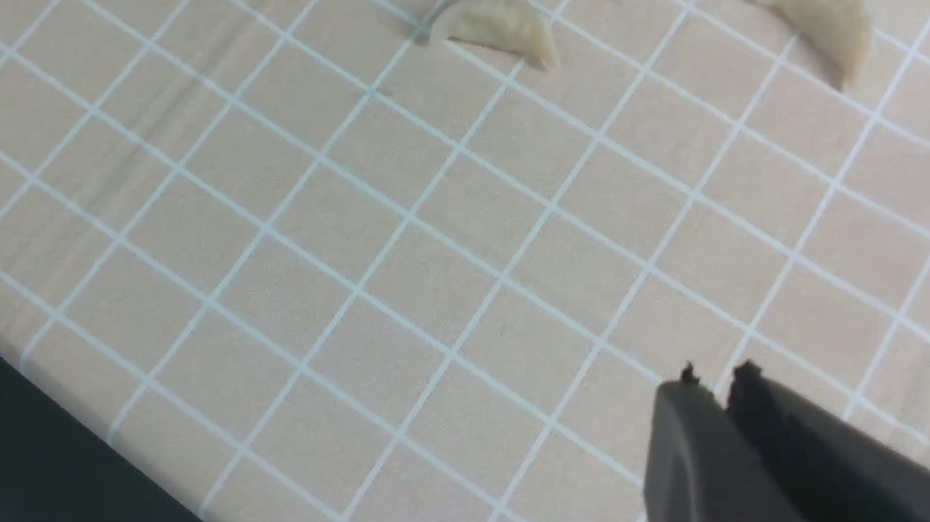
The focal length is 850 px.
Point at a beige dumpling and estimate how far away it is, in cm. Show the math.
Location: (494, 21)
Endpoints: (443, 10), (551, 35)
Span in the image = √((551 - 443)² + (35 - 10)²) = 111 px
Actual span ≈ 4.9 cm
Depth = focal length × actual span / span in the image = 850 × 4.9 / 111 = 37.5 cm
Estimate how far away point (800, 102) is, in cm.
39.0
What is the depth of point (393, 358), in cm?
35.6
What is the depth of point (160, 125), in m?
0.385
